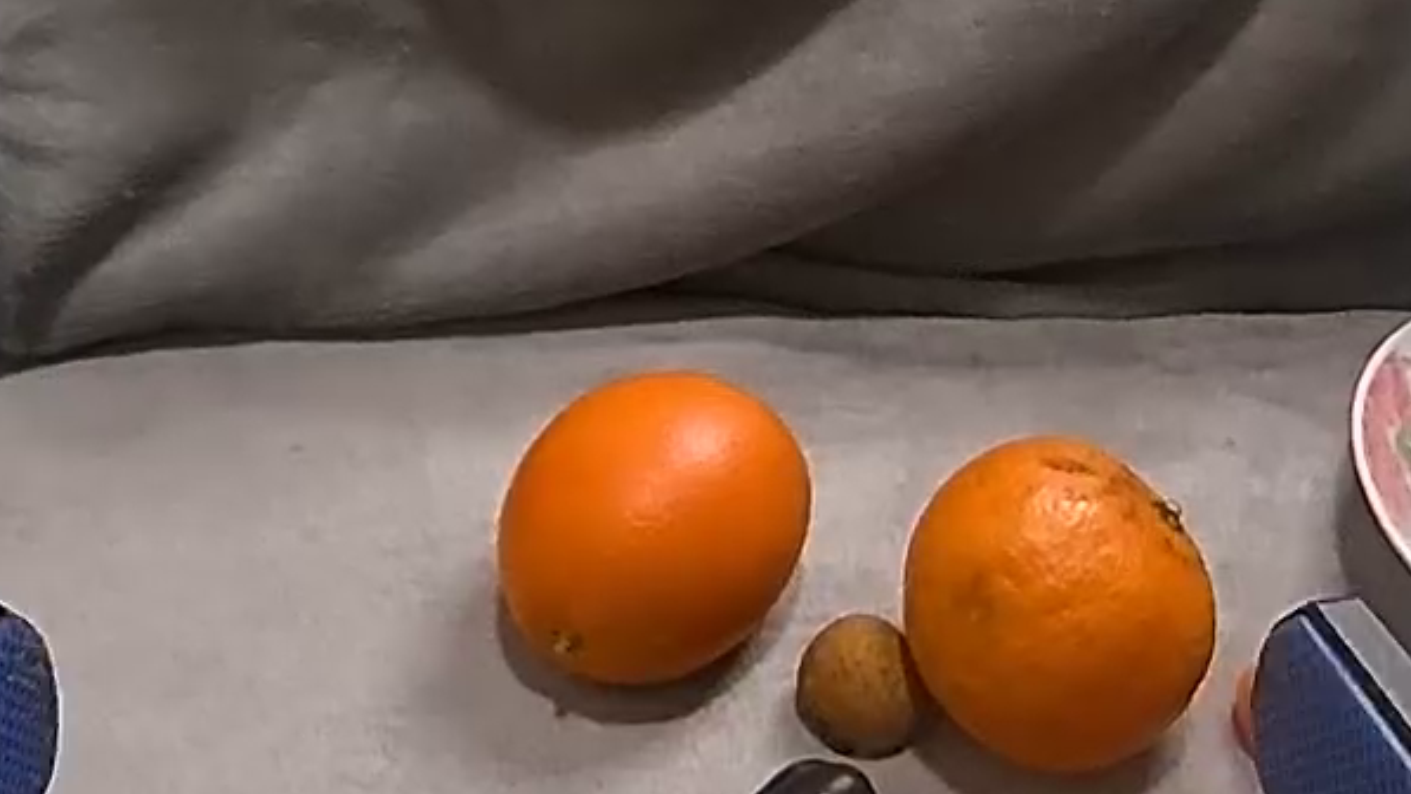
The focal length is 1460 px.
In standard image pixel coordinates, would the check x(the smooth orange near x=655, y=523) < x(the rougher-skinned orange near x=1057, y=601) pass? yes
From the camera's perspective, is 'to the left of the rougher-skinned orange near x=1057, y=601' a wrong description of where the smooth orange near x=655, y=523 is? no
